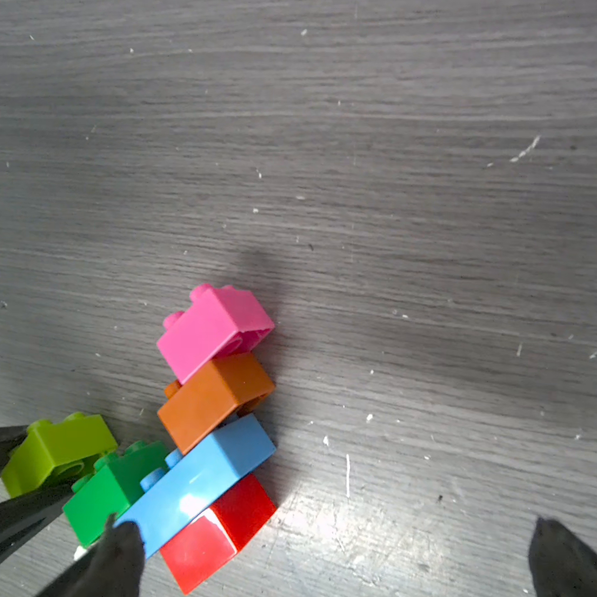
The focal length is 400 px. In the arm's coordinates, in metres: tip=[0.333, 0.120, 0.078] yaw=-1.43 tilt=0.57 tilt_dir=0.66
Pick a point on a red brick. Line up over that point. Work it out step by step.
Red brick: pixel (220, 533)
Spot straight below the gripper: (399, 455)
Gap right in the image ≈ -0.062 m
Gap up in the image ≈ -0.025 m
Image right, in the arm's axes = (cos(yaw), sin(yaw)) = (cos(-1.43), sin(-1.43)) = (0.140, -0.990)
Image up, in the arm's axes = (-sin(yaw), cos(yaw)) = (0.990, 0.140)
Move = gap right × image right + gap up × image up = -0.062 × (0.140, -0.990) + (-0.025) × (0.990, 0.140) = (-0.033, 0.058) m
Target = tip + move = (0.333, 0.120) + (-0.033, 0.058) = (0.300, 0.178) m
Distance to move = √((-0.033)² + 0.058²) = 0.067 m
Already lined up (within 0.02 m)? 0.067 ≥ 0.02, so no
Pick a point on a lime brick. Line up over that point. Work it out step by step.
Lime brick: pixel (58, 451)
Spot straight below the gripper: (399, 455)
Gap right in the image ≈ -0.142 m
Gap up in the image ≈ -0.004 m
Image right, in the arm's axes = (cos(yaw), sin(yaw)) = (cos(-1.43), sin(-1.43)) = (0.140, -0.990)
Image up, in the arm's axes = (-sin(yaw), cos(yaw)) = (0.990, 0.140)
Move = gap right × image right + gap up × image up = -0.142 × (0.140, -0.990) + (-0.004) × (0.990, 0.140) = (-0.024, 0.140) m
Target = tip + move = (0.333, 0.120) + (-0.024, 0.140) = (0.309, 0.260) m
Distance to move = √((-0.024)² + 0.140²) = 0.142 m
Already lined up (within 0.02 m)? 0.142 ≥ 0.02, so no
